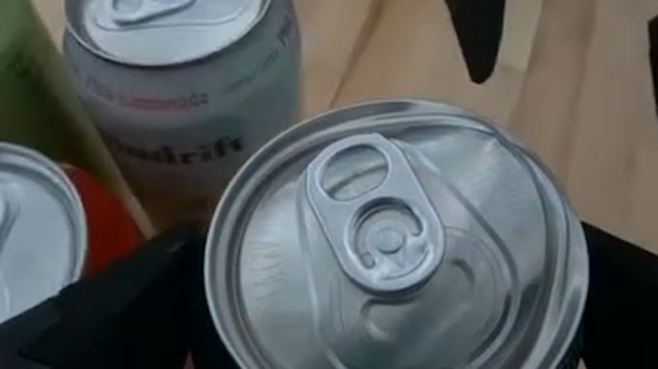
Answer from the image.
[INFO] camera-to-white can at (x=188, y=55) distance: 13.9 cm.
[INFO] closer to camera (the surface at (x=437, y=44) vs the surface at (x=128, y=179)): The surface at (x=128, y=179).
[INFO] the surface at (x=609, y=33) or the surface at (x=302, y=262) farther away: The surface at (x=609, y=33).
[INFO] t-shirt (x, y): Not in this picture.
